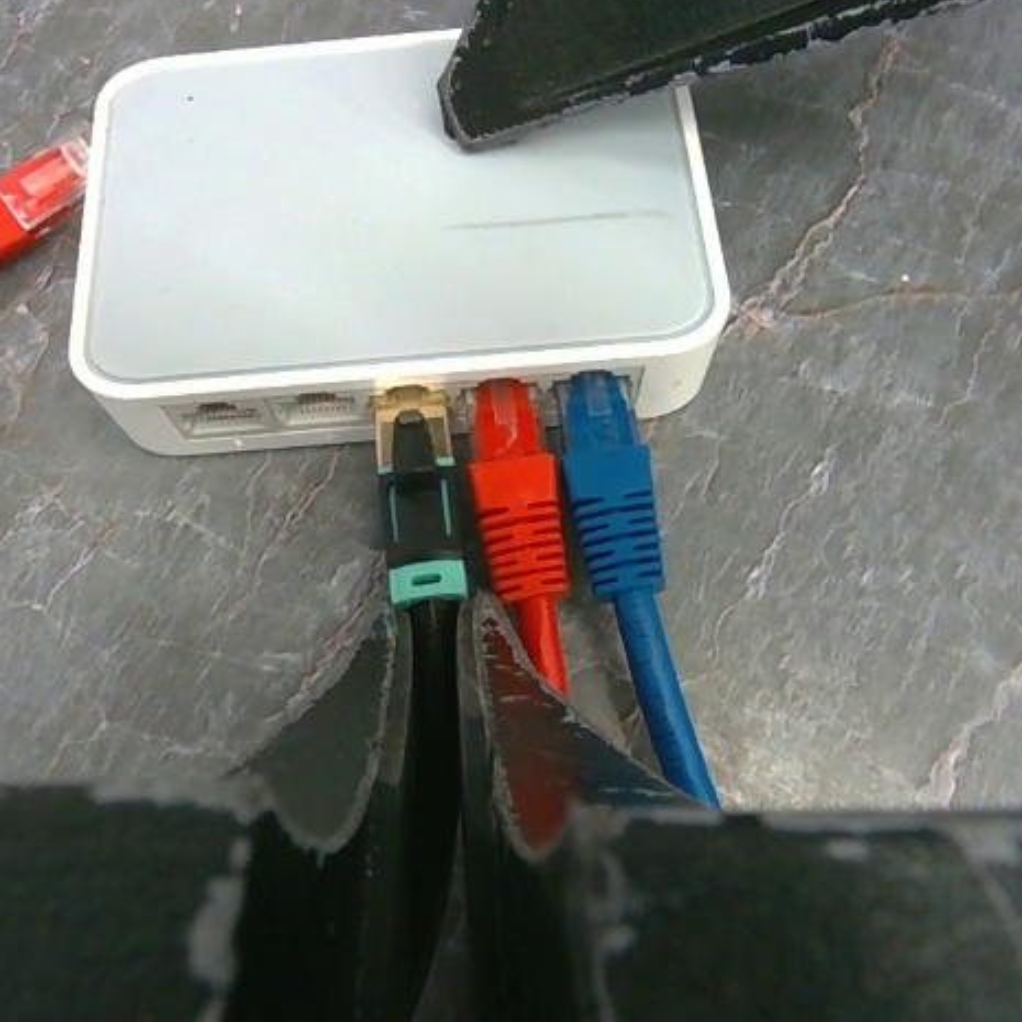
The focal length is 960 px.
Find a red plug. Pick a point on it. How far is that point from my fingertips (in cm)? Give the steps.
Where the fingertips would meet: at (442, 616), depth ~ 14.9 cm
Red plug: at (513, 471), depth ~ 14.4 cm
Forward = object depth - fingertip depth = 14.4 - 14.9 = -0.5 cm
Right of the fingertips ~ 1.1 cm
Down from the fingertips ~ -2.2 cm
Straight-line distance = sqrt(forward**2 + right**2 + down**2) = sqrt((-0.5)**2 + 1.1**2 + (-2.2)**2) = 2.5 cm
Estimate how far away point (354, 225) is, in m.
0.15
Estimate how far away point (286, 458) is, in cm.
16.6
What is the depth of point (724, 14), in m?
0.13
